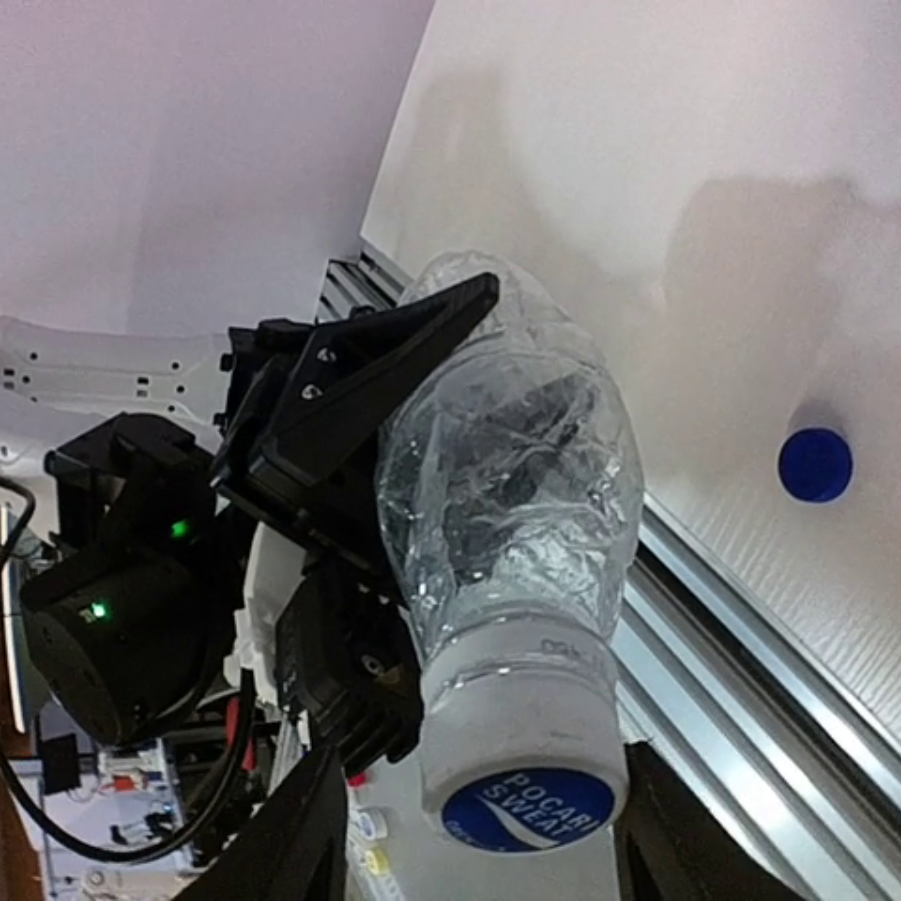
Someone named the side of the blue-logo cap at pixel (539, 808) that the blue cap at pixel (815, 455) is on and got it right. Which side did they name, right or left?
Right
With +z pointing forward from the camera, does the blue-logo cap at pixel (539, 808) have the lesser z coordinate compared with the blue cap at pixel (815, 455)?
Yes
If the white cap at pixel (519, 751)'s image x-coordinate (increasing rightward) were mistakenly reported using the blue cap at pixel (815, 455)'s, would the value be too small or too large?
Too large
